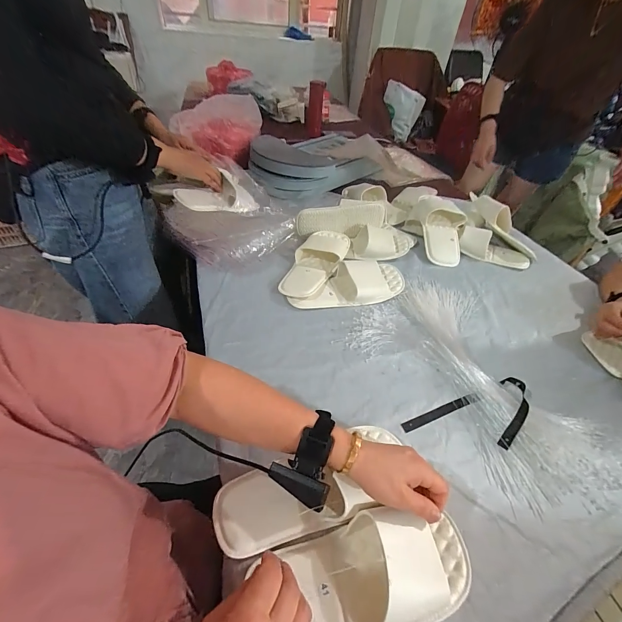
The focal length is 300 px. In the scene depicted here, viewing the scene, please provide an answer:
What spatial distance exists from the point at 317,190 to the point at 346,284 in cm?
41.8

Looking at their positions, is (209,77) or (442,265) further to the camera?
(209,77)

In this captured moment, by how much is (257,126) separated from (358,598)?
1199mm

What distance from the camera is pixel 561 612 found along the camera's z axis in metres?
0.33

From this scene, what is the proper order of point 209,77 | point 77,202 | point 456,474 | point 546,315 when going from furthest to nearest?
point 209,77, point 546,315, point 77,202, point 456,474

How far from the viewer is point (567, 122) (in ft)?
4.03

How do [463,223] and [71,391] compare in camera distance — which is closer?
[71,391]

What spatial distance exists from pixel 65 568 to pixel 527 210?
6.151 feet

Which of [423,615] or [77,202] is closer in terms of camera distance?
[423,615]

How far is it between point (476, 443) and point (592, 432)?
0.19m

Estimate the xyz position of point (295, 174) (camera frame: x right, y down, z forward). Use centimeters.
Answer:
(-4.7, -42.0, 93.3)

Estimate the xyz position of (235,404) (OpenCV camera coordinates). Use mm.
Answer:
(-87, 107, 348)

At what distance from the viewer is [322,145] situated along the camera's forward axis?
3.905ft

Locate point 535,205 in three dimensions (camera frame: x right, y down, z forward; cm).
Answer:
(105.8, -49.8, 142.9)

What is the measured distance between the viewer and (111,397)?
275mm

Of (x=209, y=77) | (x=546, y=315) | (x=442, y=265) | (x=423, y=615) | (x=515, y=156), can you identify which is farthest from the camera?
(x=209, y=77)

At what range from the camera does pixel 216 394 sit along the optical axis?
346mm

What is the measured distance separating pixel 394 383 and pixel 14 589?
0.48 meters

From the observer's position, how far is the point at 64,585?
0.633ft

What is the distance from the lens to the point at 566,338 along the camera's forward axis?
24.83 inches

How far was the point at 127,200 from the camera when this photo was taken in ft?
2.15

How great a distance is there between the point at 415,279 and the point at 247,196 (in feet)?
1.52

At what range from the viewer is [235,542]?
0.35 meters
